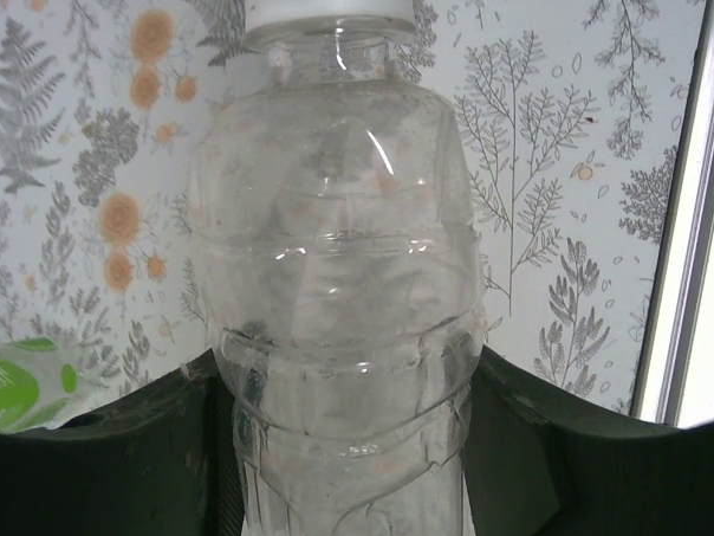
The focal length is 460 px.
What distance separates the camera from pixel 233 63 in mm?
341

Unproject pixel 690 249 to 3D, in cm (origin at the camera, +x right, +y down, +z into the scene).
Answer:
(18.3, -1.0, 25.4)

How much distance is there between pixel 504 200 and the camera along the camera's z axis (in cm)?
28.3

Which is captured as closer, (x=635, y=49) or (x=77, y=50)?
(x=635, y=49)

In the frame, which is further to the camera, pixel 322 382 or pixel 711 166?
pixel 711 166

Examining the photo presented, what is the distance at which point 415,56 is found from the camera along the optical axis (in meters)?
0.30

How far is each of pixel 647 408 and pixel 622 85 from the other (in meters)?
0.18

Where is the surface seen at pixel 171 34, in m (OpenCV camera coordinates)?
(-0.144, -0.181, 0.358)

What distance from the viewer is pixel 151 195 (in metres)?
0.36

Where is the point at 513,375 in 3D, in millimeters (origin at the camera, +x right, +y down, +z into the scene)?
(33, 23, 99)

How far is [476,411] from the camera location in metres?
0.10

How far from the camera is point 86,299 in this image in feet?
1.25

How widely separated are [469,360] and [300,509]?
49mm

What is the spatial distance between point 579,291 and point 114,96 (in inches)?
14.83

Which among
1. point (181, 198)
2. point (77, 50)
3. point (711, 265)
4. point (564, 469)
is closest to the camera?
point (564, 469)

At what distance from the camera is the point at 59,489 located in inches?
1.96

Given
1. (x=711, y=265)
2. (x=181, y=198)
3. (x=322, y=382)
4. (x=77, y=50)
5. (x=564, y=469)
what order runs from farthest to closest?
(x=77, y=50)
(x=181, y=198)
(x=711, y=265)
(x=322, y=382)
(x=564, y=469)

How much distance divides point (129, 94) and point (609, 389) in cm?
40.3

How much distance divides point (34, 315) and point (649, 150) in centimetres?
47.9

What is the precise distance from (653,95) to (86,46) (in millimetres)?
420

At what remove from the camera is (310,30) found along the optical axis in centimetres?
7.7

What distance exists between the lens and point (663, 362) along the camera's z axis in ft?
0.84

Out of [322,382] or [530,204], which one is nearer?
[322,382]
